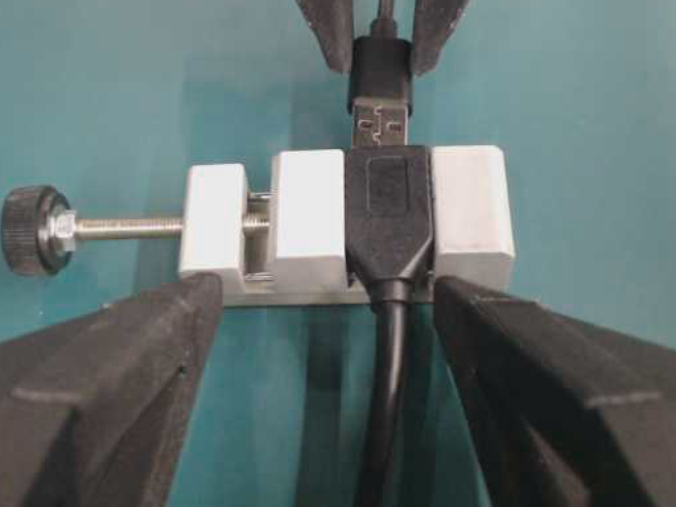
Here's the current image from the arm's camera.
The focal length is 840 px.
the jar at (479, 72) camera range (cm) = jar not found
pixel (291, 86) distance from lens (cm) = 19.6
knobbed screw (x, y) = (32, 230)
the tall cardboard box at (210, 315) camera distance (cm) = no tall cardboard box visible
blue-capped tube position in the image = not in frame
